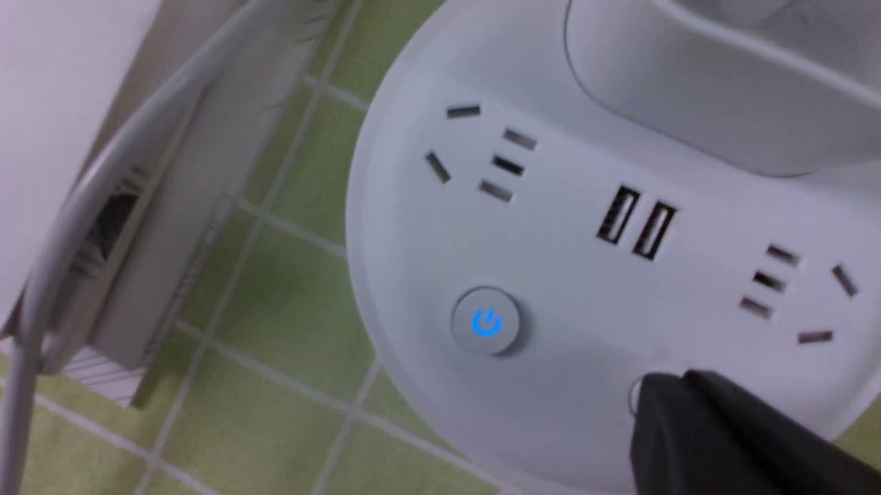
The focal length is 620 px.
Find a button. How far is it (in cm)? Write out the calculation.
Location: (484, 311)
Endpoints: (452, 321), (519, 321)
Size in pixels = 519 - 452 = 67 px
True size: about 1.6 cm
Distance = focal length * true size / size in pixels = 620 * 1.6 / 67 = 14.8 cm
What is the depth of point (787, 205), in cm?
14.5
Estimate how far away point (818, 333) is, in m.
0.144
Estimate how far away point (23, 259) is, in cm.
14.6
